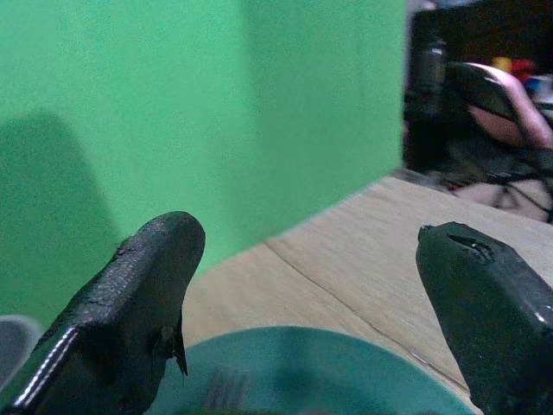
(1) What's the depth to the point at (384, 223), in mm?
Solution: 389 millimeters
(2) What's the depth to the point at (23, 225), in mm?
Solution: 247 millimeters
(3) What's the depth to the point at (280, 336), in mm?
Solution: 237 millimeters
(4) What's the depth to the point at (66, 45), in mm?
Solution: 226 millimeters
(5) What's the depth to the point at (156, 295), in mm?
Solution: 71 millimeters
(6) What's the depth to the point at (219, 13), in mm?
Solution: 278 millimeters
